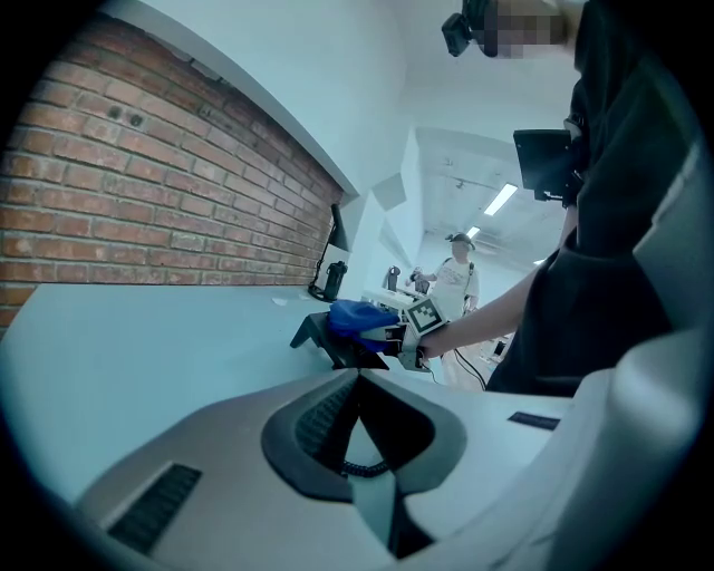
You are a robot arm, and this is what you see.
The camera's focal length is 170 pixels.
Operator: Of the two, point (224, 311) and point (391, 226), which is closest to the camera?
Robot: Point (224, 311).
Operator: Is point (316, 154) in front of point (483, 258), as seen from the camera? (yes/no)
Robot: Yes.
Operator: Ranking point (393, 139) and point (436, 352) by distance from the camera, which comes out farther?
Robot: Point (393, 139).
